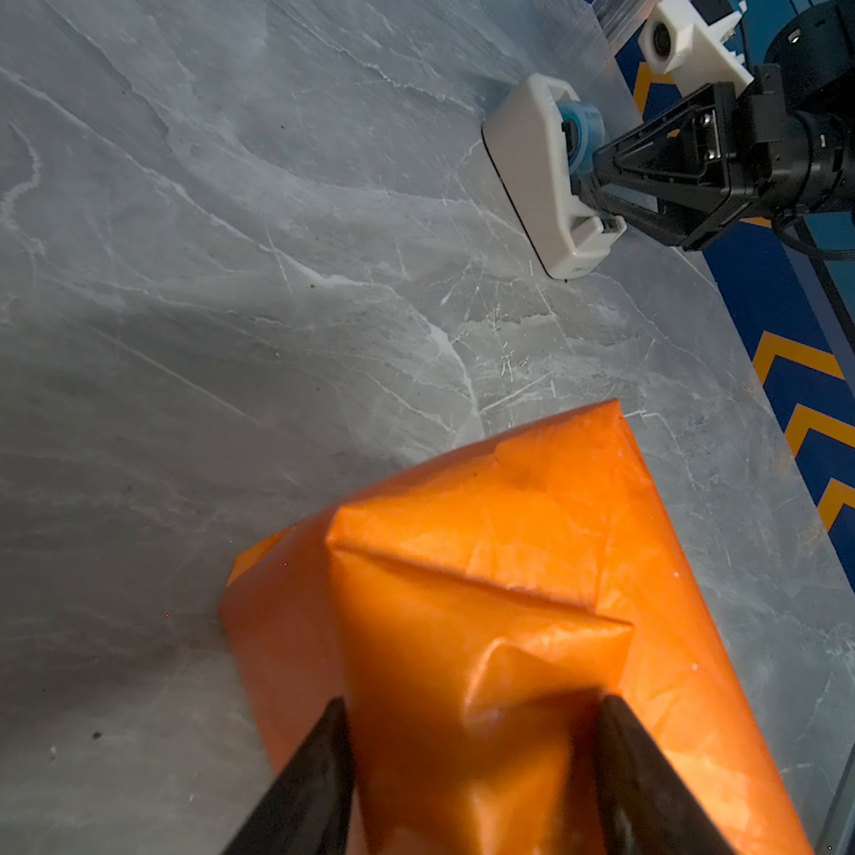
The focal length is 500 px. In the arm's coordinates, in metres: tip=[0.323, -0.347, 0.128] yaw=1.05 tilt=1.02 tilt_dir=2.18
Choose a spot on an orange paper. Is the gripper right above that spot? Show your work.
Orange paper: pixel (486, 593)
Spot straight below the gripper: (471, 731)
Offset right in the image ≈ -0.011 m, ignoring height (the point only appears right of the landing spot because of the viewpoint)
Offset up in the image ≈ 0.020 m
Image right, in the arm's axes = (cos(yaw), sin(yaw)) = (cos(1.05), sin(1.05)) = (0.498, 0.867)
Image up, in the arm's axes = (-sin(yaw), cos(yaw)) = (-0.867, 0.498)
Move = offset right * image right + offset up * image up = -0.011 * (0.498, 0.867) + 0.020 * (-0.867, 0.498) = (-0.023, 0.000) m
Goal = tip + move = (0.323, -0.347) + (-0.023, 0.000) = (0.300, -0.347) m
Length of the move = sqrt((-0.023)^2 + 0.000^2) = 0.023 m
Lined up (within 0.02 m)? 0.023 >= 0.02, so no
